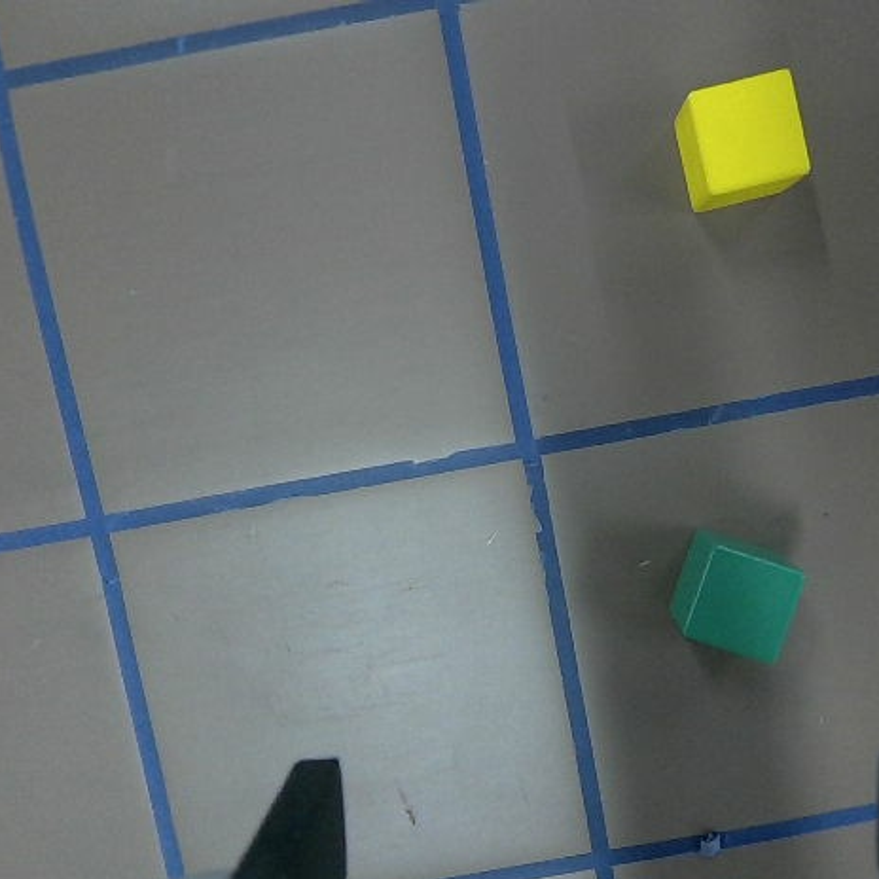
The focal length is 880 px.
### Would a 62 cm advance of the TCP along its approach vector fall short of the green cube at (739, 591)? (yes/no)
no

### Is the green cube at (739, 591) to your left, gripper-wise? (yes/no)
no

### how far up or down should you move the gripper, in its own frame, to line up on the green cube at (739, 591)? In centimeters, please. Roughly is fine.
4 cm down

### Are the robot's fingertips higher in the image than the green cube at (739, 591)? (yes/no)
no

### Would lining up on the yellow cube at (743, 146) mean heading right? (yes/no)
yes

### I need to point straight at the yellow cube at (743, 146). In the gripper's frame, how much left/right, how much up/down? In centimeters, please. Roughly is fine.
9 cm right / 18 cm up

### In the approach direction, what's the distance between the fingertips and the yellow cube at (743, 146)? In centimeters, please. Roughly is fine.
roughly 27 cm

